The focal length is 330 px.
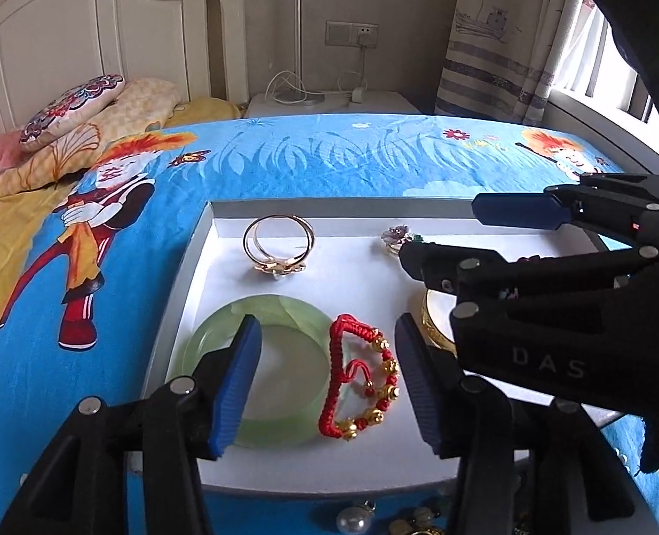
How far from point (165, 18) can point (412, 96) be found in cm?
90.5

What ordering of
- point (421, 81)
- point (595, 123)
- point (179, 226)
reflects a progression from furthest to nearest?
point (421, 81), point (595, 123), point (179, 226)

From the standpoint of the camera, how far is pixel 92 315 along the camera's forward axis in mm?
173

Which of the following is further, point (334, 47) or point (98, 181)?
point (334, 47)

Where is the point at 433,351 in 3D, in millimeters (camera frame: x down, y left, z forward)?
(26, -31, 95)

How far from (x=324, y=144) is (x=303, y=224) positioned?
18.3 cm

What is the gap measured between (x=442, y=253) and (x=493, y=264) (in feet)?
0.103

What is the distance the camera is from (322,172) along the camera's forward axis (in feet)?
0.975

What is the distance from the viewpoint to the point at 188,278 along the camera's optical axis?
0.560ft

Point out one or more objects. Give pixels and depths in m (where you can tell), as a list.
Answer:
- pearl (351, 520): 0.101 m
- blue bedspread (330, 158): 0.320 m
- white tray (202, 275): 0.190 m
- jade-green bangle (277, 344)

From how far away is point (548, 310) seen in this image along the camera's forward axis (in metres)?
0.069

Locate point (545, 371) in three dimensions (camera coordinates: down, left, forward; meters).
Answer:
(0.027, -0.054, 0.068)

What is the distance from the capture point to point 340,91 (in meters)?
0.988

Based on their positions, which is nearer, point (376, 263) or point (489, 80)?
point (376, 263)

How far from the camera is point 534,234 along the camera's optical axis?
238 mm

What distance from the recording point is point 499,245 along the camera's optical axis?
228 millimetres

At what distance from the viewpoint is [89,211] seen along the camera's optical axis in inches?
9.73

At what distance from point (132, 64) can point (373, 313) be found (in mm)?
1151
